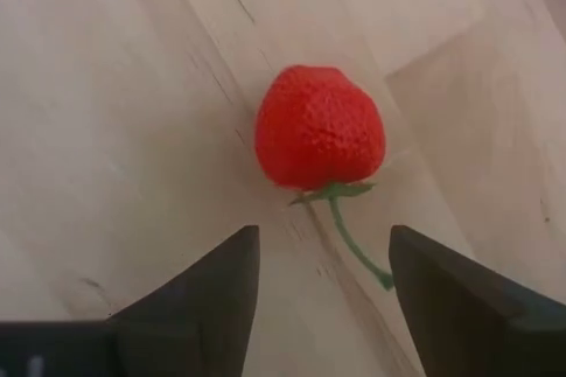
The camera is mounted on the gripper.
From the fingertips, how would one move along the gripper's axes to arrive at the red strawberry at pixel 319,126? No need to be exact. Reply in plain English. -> Estimate: 0 cm to the left, 3 cm up and 0 cm forward.
